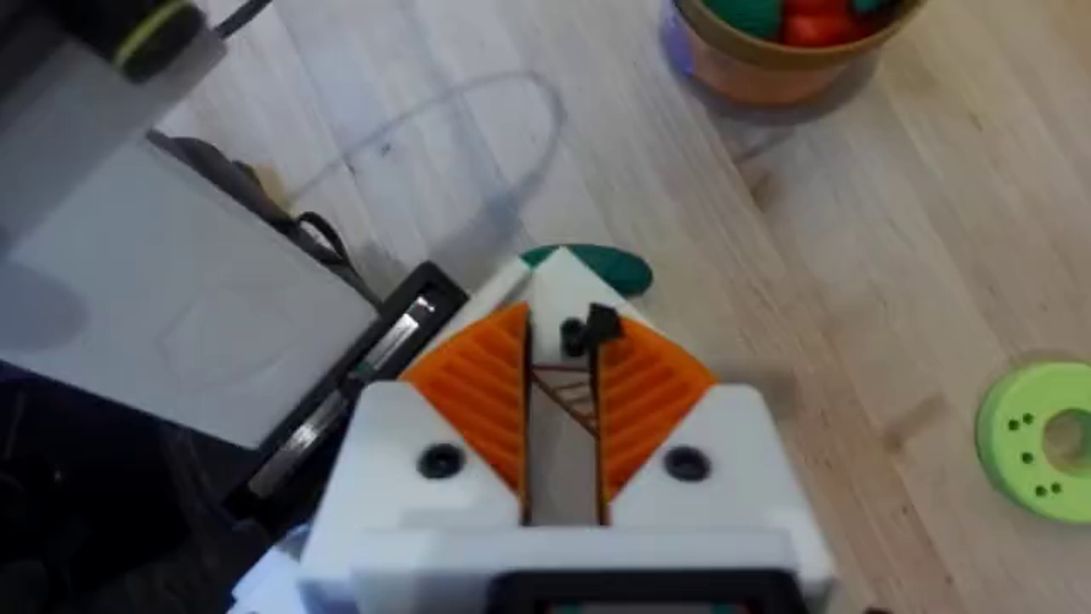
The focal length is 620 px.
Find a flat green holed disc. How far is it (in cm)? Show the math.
Pixel: (1040, 434)
Endpoints: (1033, 364), (1033, 512)
Span in the image = 512 - 364 = 148 px
True span ~ 8.3 cm
Depth = focal length * true span / span in the image = 620 * 8.3 / 148 = 34.8 cm
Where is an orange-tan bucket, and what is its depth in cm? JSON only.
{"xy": [785, 63], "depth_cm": 31.8}
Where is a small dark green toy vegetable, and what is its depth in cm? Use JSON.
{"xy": [624, 272], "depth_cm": 37.0}
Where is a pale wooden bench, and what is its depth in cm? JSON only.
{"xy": [887, 272], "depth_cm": 38.6}
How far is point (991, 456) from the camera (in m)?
0.357
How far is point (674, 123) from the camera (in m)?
0.405
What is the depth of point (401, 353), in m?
0.194
